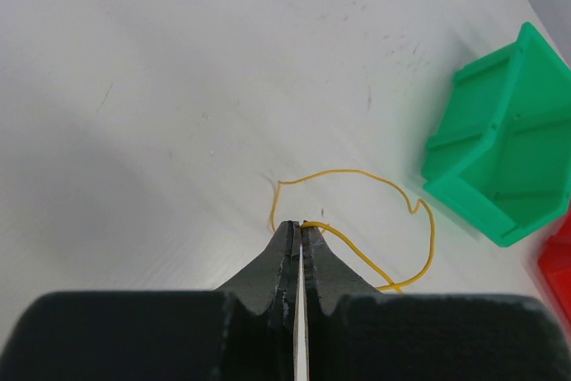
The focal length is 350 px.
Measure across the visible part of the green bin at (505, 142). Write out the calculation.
Actual size ≈ 17.6 cm
Opposite edges: (453, 77), (566, 210)
Size in the image = √((566 − 453)² + (210 − 77)²) = 175 px
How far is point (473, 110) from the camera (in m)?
0.330
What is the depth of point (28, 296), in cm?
21.7
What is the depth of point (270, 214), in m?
0.290
